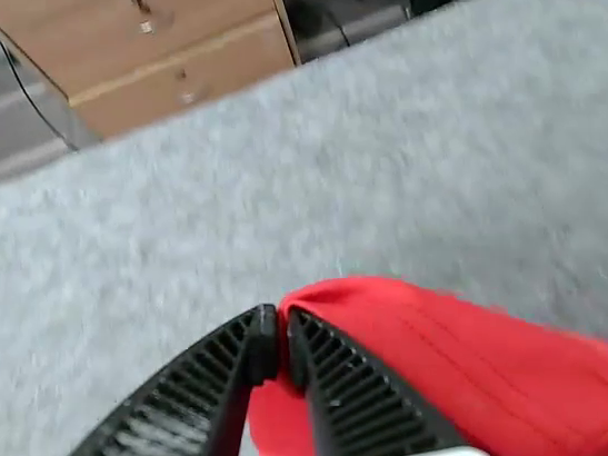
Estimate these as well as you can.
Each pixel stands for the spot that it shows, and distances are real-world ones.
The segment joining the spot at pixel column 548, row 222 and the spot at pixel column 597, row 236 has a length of 2.3 centimeters.
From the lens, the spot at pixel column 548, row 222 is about 25.9 centimeters away.
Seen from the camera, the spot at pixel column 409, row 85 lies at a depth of 31.2 centimeters.
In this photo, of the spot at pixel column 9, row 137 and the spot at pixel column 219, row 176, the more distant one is the spot at pixel column 9, row 137.
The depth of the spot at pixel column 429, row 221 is 27.4 centimeters.
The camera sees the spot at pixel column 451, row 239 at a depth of 26.8 centimeters.
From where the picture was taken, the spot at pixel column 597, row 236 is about 25.1 centimeters away.
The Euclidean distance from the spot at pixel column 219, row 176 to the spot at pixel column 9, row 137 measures 141.5 centimeters.
